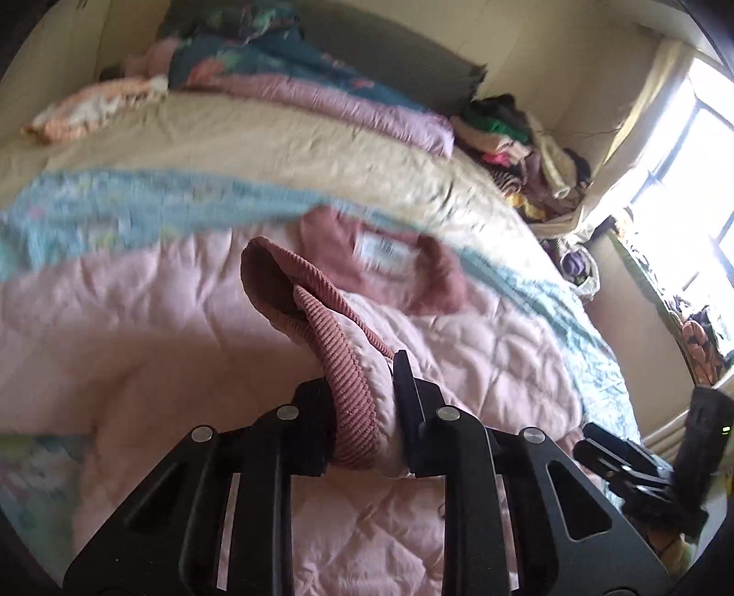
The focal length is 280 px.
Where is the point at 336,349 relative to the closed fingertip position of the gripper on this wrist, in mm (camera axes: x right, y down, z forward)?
(-11, -13, -27)

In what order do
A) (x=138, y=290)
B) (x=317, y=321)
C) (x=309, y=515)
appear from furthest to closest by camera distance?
(x=138, y=290), (x=309, y=515), (x=317, y=321)

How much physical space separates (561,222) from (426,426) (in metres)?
1.91

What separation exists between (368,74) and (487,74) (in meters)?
1.01

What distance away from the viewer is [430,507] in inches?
6.77

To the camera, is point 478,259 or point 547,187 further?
point 547,187

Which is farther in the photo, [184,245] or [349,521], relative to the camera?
[184,245]

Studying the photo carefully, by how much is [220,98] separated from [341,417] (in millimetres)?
1062

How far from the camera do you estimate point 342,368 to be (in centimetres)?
9.8

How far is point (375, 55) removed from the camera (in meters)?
1.27

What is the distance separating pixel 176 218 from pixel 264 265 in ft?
0.81

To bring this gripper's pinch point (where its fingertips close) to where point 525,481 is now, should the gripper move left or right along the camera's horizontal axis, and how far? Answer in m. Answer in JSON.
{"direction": "right", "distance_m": 0.039}

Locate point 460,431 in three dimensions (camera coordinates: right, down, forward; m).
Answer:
(0.025, 0.037, 0.065)

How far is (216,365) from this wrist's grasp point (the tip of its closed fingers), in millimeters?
130

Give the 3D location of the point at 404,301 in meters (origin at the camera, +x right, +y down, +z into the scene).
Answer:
(0.045, 0.012, 0.332)

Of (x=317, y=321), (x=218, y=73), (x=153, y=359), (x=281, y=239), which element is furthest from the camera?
(x=218, y=73)

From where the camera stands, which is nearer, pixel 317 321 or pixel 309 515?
pixel 317 321

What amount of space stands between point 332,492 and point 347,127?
1024mm

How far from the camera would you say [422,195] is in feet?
2.19

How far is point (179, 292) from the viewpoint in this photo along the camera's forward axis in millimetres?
207

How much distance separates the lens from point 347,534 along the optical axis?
5.42 inches

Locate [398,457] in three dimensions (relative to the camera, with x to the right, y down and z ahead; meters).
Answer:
(0.010, 0.052, 0.078)

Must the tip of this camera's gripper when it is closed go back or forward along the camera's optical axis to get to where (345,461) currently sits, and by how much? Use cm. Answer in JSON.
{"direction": "back", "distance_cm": 5.2}

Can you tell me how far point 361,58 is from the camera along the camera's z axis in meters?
1.27

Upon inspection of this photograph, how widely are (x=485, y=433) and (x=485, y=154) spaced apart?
1698 mm

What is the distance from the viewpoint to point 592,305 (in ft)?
4.84

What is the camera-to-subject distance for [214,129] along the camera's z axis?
1.701 ft
